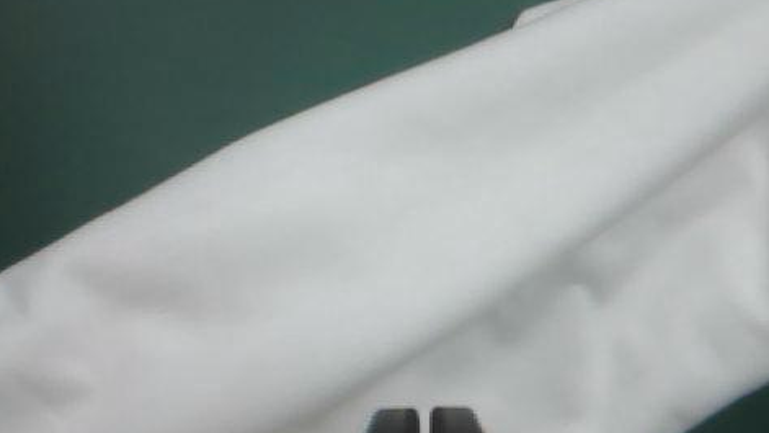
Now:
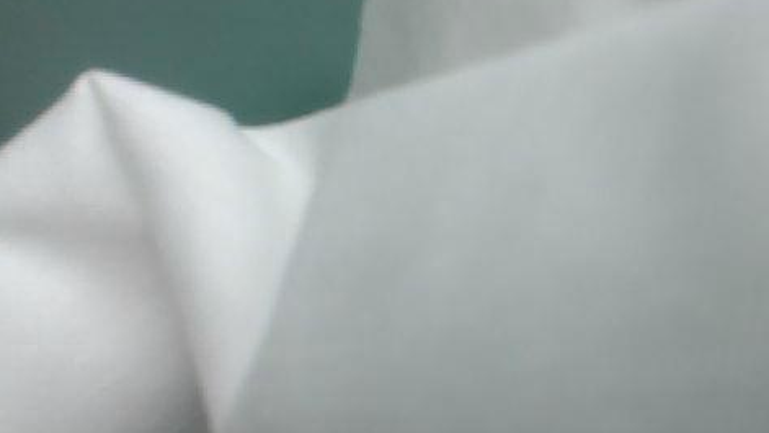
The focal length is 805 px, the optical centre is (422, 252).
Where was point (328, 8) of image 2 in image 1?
out of view
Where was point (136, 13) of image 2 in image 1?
out of view
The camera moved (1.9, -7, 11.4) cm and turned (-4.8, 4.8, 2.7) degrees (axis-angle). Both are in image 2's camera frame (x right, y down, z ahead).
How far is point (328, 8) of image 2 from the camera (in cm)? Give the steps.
Match in image 1: out of view, so can't triangulate
Depth ≈ 12.3 cm
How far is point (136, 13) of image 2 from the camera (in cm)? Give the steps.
Match in image 1: out of view, so can't triangulate
Depth ≈ 11.5 cm
